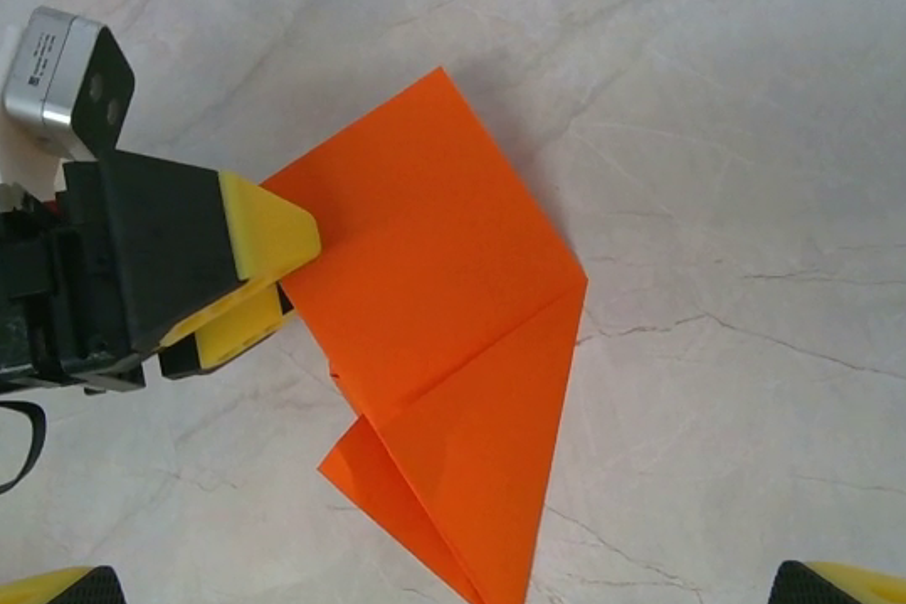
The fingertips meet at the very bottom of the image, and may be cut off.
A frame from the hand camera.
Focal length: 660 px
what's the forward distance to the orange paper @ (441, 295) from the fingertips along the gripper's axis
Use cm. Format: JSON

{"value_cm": 15.7}

